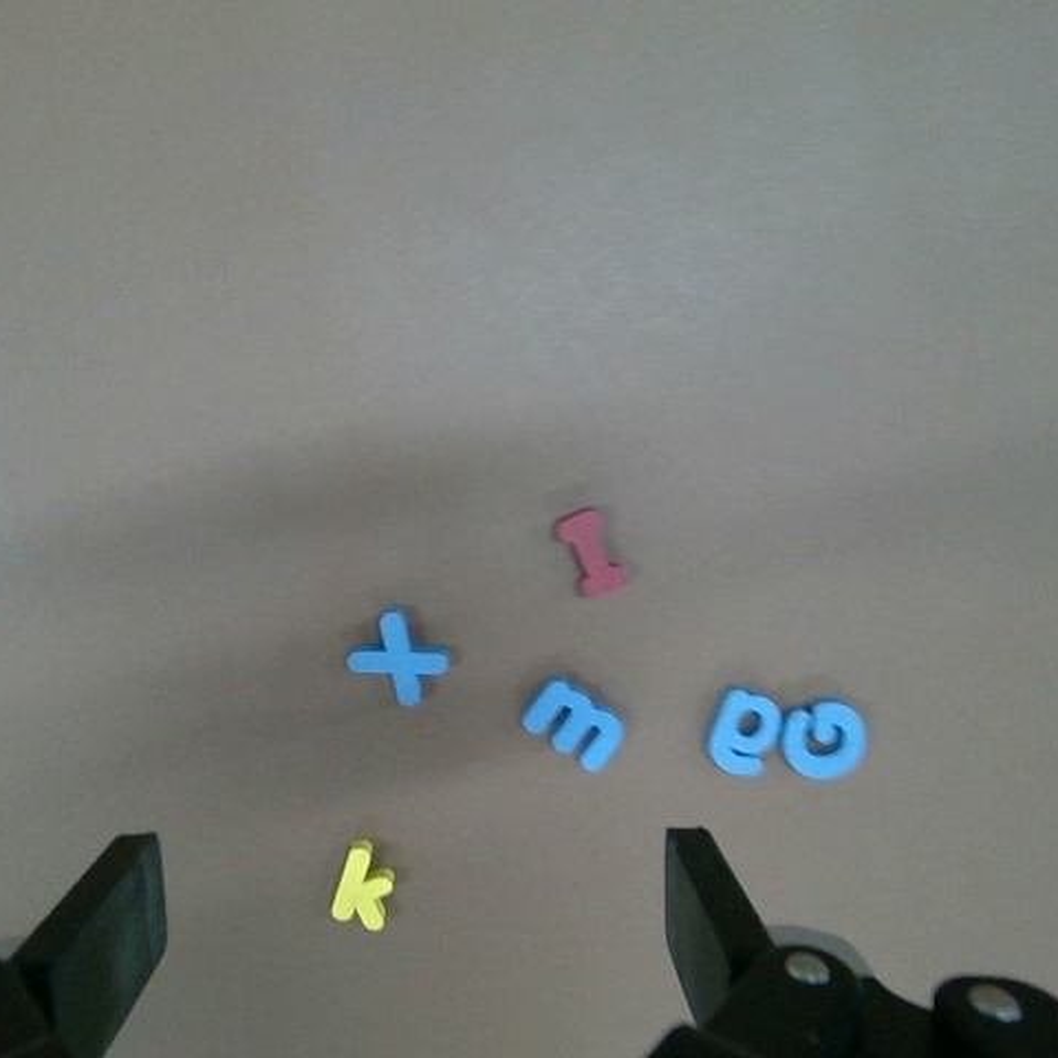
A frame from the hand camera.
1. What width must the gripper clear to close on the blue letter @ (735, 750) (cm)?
Approximately 2.3 cm.
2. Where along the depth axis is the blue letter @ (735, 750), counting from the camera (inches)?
About 13.1 in.
